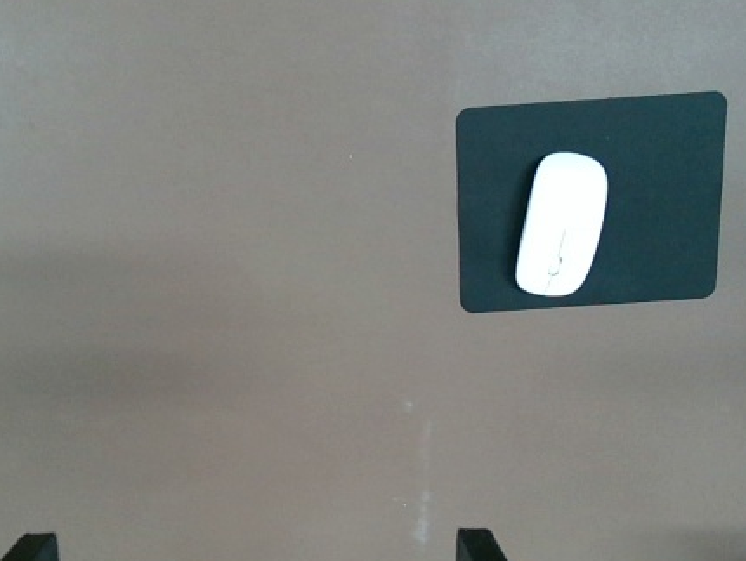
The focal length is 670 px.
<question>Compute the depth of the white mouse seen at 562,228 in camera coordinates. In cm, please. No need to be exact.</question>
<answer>about 51 centimeters</answer>
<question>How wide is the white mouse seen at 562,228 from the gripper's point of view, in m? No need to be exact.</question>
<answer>about 0.06 meters</answer>
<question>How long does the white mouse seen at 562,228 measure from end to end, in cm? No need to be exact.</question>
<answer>about 11 centimeters</answer>
